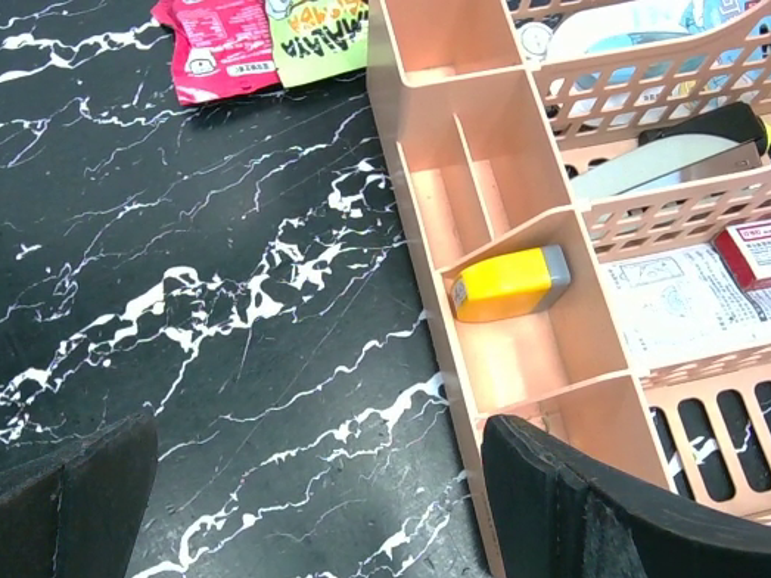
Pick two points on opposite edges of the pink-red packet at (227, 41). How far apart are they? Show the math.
Physical size ≈ 6.4 cm
Opposite edges: (175, 52), (269, 34)
Size in pixels = √((269 − 175)² + (52 − 34)²) = 96 px
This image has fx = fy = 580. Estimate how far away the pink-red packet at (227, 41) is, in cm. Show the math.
Depth = focal length × physical size ÷ size in pixels = 580 × 6.4 ÷ 96 = 38.7 cm
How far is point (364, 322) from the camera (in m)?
0.343
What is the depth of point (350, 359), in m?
0.337
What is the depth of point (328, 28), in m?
0.378
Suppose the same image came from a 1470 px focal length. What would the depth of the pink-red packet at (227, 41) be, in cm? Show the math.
Depth = focal length × physical size ÷ size in pixels = 1470 × 6.4 ÷ 96 = 98.0 cm
